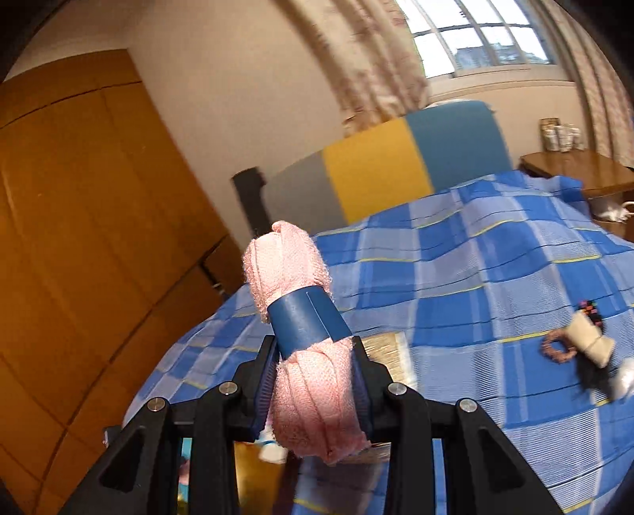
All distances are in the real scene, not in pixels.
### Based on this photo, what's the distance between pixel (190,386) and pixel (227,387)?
about 739 millimeters

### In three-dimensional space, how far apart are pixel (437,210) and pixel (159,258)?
about 1291 millimeters

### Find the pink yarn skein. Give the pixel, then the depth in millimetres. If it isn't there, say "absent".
(285,261), 125 millimeters

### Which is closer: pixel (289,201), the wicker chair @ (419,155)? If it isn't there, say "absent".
absent

